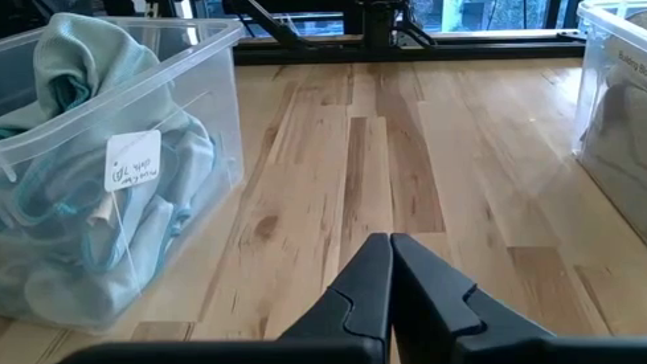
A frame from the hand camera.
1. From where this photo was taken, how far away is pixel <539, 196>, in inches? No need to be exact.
15 in
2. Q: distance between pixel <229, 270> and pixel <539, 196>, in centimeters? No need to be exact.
28 cm
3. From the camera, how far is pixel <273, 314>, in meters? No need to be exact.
0.30 m
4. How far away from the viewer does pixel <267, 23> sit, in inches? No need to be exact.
29 in
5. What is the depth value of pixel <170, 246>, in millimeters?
348 mm
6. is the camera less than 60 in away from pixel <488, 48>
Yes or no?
yes
